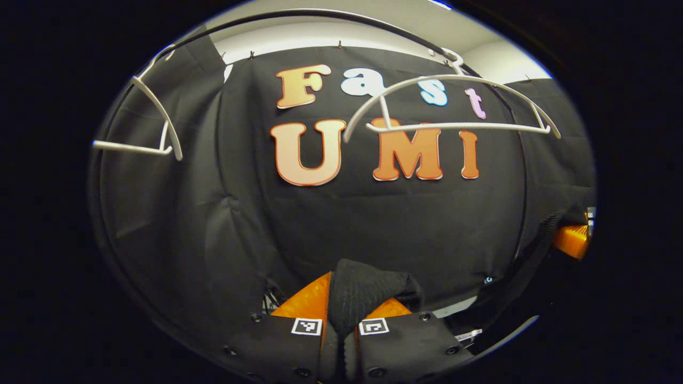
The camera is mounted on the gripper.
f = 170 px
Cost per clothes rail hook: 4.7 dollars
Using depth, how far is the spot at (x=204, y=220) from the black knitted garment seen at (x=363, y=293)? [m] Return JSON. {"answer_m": 0.791}
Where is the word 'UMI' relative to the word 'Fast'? Directly below it
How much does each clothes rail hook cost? 4.7 dollars
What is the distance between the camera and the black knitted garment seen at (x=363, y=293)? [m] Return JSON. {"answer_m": 0.086}
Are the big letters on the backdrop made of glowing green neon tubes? No, they're flat cut-out letters in colours such as orange, cream and pale blue, not green neon.
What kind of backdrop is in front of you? A large black cloth hangs in front of you, with a pale wall and ceiling showing above it.
